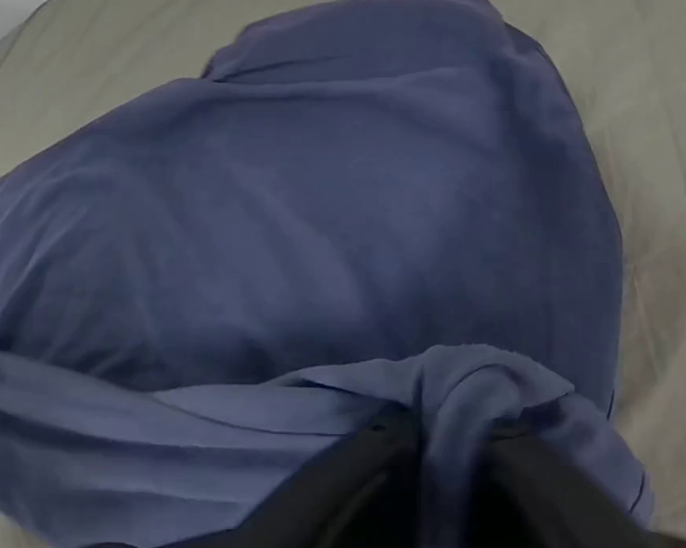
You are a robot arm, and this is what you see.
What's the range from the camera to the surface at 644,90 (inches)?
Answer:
around 7.0 inches
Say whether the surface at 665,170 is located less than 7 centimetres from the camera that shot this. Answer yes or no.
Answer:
no
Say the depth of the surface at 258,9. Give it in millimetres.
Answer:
around 336 millimetres
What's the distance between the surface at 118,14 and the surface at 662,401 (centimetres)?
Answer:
around 67.9 centimetres
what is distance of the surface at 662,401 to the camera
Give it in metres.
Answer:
around 0.140 metres
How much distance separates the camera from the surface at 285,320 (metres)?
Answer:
around 0.207 metres
